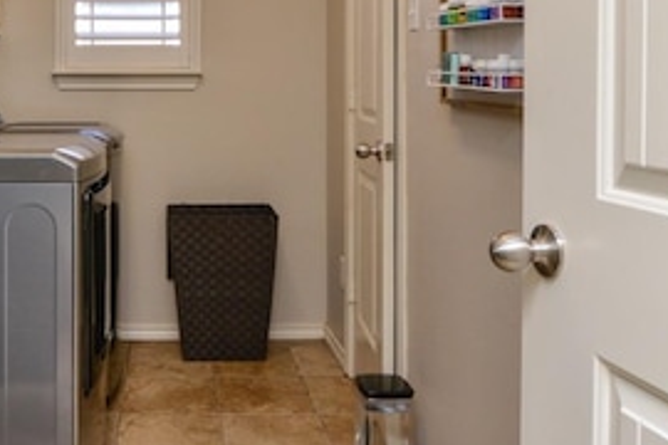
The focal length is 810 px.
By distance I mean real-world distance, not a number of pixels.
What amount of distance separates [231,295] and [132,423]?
2.73 ft

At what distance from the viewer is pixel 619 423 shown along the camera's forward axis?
0.93m

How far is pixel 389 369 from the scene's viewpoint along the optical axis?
261 centimetres

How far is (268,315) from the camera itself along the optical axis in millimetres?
3515

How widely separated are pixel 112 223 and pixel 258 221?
706mm

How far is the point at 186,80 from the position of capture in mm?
3558

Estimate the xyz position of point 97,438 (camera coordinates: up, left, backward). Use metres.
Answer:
(-0.62, 0.68, -2.32)

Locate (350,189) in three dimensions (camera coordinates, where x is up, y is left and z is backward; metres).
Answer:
(0.14, -0.05, -3.23)

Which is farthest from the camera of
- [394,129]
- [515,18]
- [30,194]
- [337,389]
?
[337,389]

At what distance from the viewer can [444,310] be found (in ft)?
7.13

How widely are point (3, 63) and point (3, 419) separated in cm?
195

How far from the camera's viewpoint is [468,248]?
1.99m

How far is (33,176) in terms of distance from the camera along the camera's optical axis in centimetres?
193

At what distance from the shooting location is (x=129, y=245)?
360cm

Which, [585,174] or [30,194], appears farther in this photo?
[30,194]

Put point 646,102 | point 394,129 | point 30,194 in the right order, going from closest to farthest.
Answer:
1. point 646,102
2. point 30,194
3. point 394,129

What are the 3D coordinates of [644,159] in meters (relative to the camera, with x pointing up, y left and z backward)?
(0.07, -0.30, -0.86)

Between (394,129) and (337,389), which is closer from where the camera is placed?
(394,129)

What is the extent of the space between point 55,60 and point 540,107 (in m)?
2.85

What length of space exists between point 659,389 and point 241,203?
2913 millimetres

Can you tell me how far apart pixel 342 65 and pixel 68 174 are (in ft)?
5.33

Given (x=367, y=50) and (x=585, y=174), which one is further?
(x=367, y=50)

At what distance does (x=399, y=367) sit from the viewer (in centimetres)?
257
